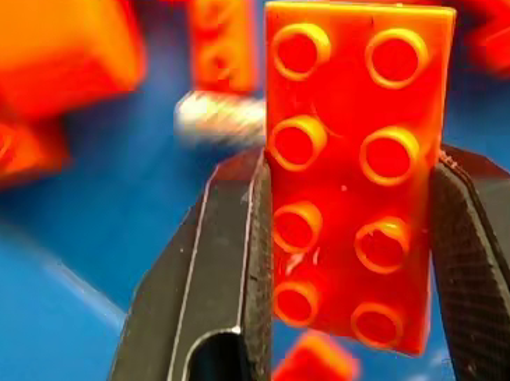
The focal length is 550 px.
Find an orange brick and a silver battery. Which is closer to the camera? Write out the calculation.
Orange brick: pixel (355, 70), depth: about 9.0 cm
Silver battery: pixel (206, 116), depth: about 15.5 cm
Depths: 9.0 < 15.5
Closer to the camera: orange brick
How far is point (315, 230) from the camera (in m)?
0.096
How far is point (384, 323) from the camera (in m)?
0.099
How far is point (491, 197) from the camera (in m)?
0.074
